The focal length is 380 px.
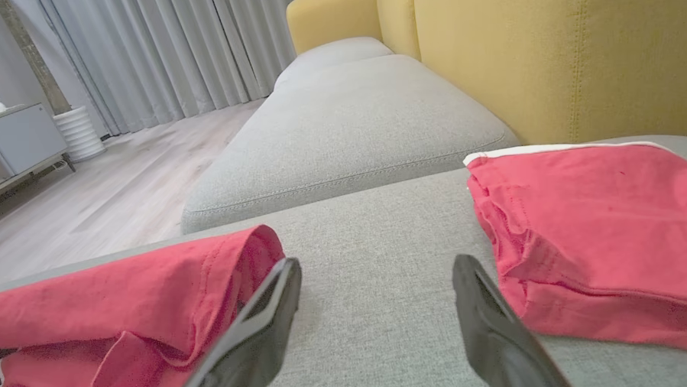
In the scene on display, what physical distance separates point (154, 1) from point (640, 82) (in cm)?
368.8

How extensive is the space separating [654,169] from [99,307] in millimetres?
357

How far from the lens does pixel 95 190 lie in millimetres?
2153

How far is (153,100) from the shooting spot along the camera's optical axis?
3592 mm

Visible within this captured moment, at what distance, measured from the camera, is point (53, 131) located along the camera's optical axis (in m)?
2.64

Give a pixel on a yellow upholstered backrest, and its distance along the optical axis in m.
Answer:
(570, 24), 0.465 m

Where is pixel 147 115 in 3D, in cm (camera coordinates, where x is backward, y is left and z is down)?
(-363.7, 177.3, -69.8)

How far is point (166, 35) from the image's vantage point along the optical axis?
3.40 m

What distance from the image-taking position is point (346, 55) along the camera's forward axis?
1.80 meters

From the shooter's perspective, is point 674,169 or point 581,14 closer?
point 674,169

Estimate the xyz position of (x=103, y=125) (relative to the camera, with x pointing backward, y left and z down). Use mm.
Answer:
(-3661, 2183, -606)

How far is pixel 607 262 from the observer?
0.17 metres

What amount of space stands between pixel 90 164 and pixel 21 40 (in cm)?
92.8

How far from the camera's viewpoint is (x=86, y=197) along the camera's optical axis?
6.842 ft

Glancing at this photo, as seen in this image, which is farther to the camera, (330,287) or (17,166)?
(17,166)

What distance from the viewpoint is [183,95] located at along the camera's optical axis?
11.757 feet

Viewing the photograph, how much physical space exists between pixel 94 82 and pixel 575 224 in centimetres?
415.5

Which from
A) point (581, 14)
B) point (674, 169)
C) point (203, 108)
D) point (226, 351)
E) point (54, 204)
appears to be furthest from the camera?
point (203, 108)
